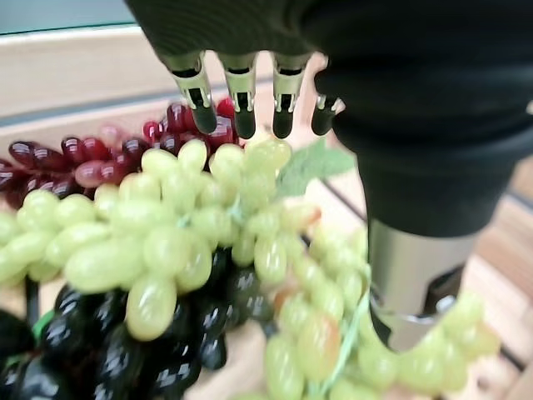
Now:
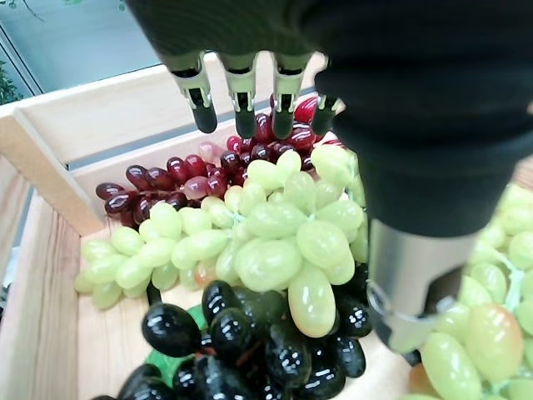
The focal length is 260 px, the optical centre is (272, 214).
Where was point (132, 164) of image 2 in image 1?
[21, 139]
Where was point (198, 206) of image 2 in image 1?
[92, 193]
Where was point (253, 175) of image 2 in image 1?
[147, 167]
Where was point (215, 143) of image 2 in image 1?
[122, 126]
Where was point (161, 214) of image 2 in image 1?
[38, 203]
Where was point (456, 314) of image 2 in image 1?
[303, 319]
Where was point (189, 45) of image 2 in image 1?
on the gripper
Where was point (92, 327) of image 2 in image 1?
out of view
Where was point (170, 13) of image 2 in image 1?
on the gripper
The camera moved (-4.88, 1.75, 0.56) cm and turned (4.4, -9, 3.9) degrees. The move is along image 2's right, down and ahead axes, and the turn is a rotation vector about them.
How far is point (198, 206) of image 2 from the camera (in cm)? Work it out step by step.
In image 1: (92, 193)
Lens distortion: small
With the camera's turn undone = (92, 193) rotated by (-4.4, 9, -3.9) degrees = (147, 224)
Parallax in x = 147 - 198 = -51 px
Pixels from centre = 147 - 272 = -125 px
Depth = (focal length · move right - pixels from centre · move ahead) / parallax = (260 · (-4.88) - (-125) · 0.56) / (-51) = (-1268.8 - (-70)) / (-51) = -1198.8 / (-51) = 23.5 cm
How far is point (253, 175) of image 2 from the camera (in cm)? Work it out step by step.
In image 1: (147, 167)
Lens distortion: small
With the camera's turn undone = (147, 167) rotated by (-4.4, 9, -3.9) degrees = (193, 196)
Parallax in x = 193 - 253 = -60 px
Pixels from centre = 193 - 272 = -79 px
Depth = (focal length · move right - pixels from centre · move ahead) / parallax = (260 · (-4.88) - (-79) · 0.56) / (-60) = (-1268.8 - (-44.24)) / (-60) = -1224.56 / (-60) = 20.4 cm
